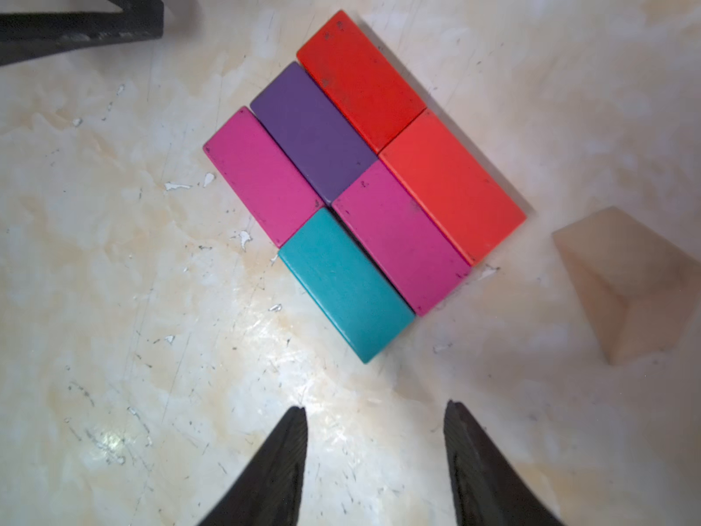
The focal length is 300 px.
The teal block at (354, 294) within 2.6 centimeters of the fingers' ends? No.
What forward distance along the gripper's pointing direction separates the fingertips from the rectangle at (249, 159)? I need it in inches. The rectangle at (249, 159) is 3 inches ahead.
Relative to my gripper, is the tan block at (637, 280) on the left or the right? right
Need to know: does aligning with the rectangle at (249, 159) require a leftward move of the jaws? Yes.
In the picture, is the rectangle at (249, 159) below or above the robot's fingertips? In the picture, the rectangle at (249, 159) is above the robot's fingertips.
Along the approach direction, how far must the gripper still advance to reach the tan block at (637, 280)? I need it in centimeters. 3 centimeters forward.
